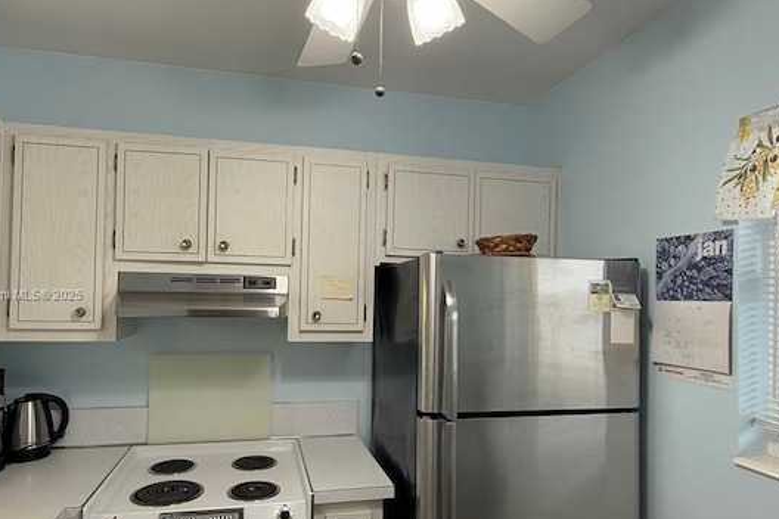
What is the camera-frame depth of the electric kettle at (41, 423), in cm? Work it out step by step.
Opposite edges: (37, 392), (37, 460)
Actual size across the line of sight ≈ 26.2 cm
Apparent size = 460 − 392 = 68 px
Focal length ≈ 530 px
Distance from the camera = focal length × actual size / apparent size = 530 × 26.2 / 68 = 204.2 cm
